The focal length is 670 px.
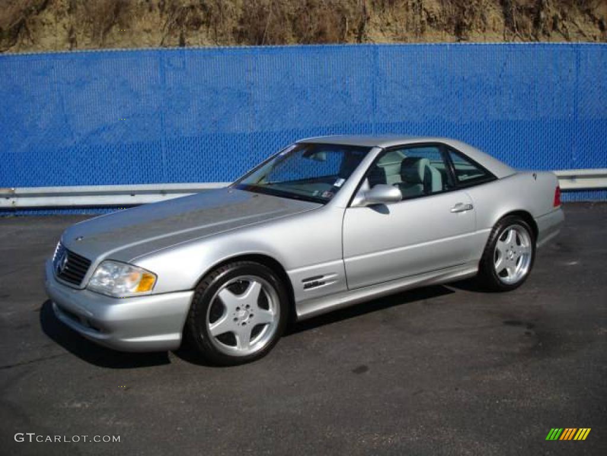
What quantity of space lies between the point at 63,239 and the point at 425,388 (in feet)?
9.13

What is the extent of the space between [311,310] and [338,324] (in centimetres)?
56

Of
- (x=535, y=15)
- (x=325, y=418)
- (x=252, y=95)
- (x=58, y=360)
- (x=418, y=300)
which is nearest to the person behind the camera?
(x=325, y=418)

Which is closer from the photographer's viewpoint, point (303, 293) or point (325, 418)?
point (325, 418)

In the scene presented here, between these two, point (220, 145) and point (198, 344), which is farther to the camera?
point (220, 145)

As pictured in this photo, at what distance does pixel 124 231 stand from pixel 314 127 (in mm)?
6535

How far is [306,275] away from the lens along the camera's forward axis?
462cm

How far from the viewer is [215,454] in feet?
10.9

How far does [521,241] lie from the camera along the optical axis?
19.8ft

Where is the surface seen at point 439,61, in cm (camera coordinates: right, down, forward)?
(222, -272, 1094)

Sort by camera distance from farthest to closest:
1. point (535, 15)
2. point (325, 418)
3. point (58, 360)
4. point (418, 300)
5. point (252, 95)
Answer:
point (535, 15), point (252, 95), point (418, 300), point (58, 360), point (325, 418)

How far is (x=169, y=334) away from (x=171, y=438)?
787mm

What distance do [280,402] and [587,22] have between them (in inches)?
596

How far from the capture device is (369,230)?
4902 millimetres

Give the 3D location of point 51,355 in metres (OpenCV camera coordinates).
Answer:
(-1.76, 0.89, 4.67)

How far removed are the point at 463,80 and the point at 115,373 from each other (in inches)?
333

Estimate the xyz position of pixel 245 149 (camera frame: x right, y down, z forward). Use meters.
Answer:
(-0.93, -1.26, 10.77)

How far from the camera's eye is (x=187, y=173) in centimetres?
1074

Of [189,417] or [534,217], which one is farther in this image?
[534,217]

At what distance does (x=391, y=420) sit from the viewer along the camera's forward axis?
3.65 m

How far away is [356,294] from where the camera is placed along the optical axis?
16.2 ft

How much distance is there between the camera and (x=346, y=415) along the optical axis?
12.1 feet

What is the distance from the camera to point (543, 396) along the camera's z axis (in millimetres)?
3906
